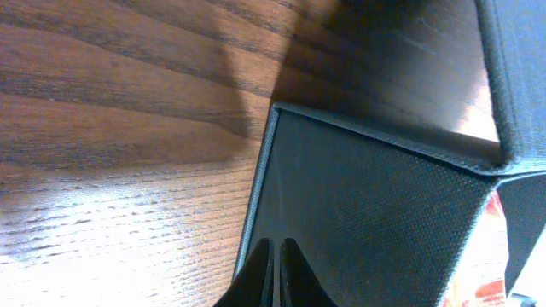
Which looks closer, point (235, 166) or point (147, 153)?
point (147, 153)

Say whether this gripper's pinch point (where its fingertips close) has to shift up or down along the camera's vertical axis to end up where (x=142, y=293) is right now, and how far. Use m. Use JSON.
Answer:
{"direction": "down", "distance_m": 0.023}

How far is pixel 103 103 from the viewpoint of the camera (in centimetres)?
8.1

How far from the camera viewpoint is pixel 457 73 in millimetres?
209

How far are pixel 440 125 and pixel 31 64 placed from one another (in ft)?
0.81

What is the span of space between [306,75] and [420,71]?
98mm

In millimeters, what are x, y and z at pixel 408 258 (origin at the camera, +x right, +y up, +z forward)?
(31, -24, 64)

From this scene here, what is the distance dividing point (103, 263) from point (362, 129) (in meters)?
0.10

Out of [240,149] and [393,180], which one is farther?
[240,149]

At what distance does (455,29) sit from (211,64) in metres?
0.18

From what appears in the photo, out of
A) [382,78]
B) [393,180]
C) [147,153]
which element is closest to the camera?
[393,180]

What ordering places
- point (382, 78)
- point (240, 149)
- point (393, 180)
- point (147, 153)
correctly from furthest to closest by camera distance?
point (382, 78) > point (240, 149) > point (147, 153) > point (393, 180)

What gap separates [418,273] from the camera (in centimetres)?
6.2

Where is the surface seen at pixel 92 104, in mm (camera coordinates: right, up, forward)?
(-53, 14, 79)

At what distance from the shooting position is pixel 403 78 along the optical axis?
0.552ft

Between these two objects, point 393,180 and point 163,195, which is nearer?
point 393,180

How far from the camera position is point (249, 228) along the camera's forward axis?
0.13m

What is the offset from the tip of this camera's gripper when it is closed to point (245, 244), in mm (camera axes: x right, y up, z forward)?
(-13, -10, 38)

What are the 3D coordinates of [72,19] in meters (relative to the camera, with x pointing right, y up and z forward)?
(-0.052, 0.035, 0.070)

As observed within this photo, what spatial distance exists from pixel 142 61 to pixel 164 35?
1.1 cm

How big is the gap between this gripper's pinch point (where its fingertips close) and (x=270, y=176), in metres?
0.03

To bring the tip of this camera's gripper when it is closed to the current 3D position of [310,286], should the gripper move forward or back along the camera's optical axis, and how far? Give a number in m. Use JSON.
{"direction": "back", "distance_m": 0.034}

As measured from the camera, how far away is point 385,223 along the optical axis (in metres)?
0.07

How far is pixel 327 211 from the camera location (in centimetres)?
8.7

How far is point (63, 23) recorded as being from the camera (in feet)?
0.23

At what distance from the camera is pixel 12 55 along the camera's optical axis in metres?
0.07

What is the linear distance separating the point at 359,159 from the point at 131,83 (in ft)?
0.23
